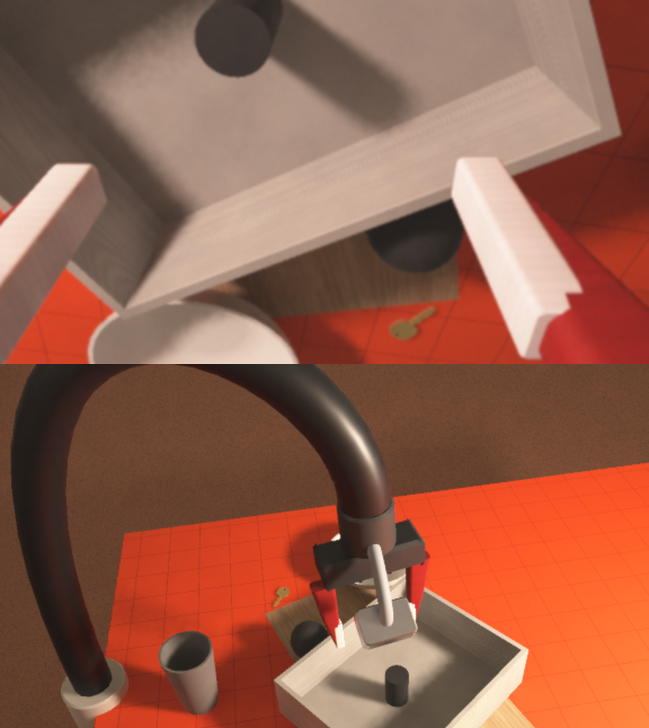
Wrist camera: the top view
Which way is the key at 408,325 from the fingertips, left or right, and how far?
8.1 cm to the right.
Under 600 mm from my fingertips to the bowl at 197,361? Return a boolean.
True
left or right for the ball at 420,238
Right.
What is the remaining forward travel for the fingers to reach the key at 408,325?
Around 13.9 cm.
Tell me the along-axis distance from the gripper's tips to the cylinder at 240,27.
Around 9.1 cm.
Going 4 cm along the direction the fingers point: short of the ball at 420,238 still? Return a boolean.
True
